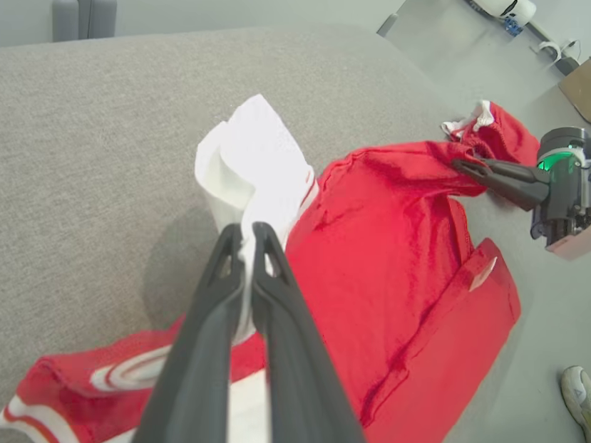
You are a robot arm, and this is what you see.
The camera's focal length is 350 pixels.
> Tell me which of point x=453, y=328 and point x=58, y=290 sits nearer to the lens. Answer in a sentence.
Of point x=453, y=328 and point x=58, y=290, the shallower in depth is point x=58, y=290.
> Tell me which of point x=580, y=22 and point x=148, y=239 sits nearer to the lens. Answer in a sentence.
Of point x=580, y=22 and point x=148, y=239, the shallower in depth is point x=148, y=239.
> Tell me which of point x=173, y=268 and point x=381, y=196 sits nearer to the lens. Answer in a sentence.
Of point x=173, y=268 and point x=381, y=196, the shallower in depth is point x=173, y=268.
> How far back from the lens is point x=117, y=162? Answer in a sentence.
Point x=117, y=162 has a depth from the camera of 22.9 cm.
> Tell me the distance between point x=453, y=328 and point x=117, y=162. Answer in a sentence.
A straight line from point x=453, y=328 to point x=117, y=162 would be 29.7 cm long.
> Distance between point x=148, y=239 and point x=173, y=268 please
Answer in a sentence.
A straight line from point x=148, y=239 to point x=173, y=268 would be 2.5 cm long.
